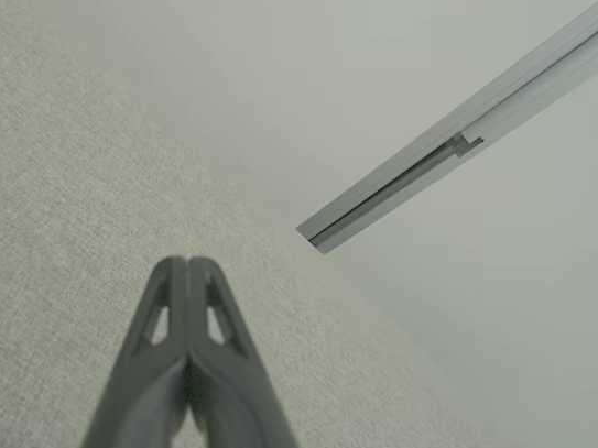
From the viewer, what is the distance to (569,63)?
0.69 meters

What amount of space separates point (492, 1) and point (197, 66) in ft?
1.14

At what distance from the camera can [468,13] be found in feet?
2.15

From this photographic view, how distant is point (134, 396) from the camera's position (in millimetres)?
69

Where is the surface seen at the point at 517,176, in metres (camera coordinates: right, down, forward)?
(0.278, -0.061, 0.761)

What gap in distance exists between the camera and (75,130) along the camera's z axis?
0.29 meters

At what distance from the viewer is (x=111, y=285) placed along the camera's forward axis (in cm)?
23.2

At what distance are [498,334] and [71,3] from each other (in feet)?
2.55

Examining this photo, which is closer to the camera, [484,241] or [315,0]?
[315,0]

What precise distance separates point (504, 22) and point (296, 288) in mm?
456

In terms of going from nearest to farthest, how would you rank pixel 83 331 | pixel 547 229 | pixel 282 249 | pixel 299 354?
pixel 83 331, pixel 299 354, pixel 282 249, pixel 547 229

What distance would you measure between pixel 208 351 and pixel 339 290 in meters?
0.38

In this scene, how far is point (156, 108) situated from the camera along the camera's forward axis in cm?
39.8

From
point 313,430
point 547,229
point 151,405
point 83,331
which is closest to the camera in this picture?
point 151,405

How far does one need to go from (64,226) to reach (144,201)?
0.220 ft

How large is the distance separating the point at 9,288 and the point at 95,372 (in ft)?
0.15

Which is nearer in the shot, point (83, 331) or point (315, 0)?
point (83, 331)

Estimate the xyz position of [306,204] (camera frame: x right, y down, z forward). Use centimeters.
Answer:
(0.8, -2.8, 77.8)

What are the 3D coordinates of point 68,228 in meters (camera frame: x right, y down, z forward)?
(-0.105, 0.002, 0.233)

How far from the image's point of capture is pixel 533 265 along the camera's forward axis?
827 millimetres

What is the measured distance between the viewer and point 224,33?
66.1 cm

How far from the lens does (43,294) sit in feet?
0.66

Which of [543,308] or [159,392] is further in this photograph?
[543,308]
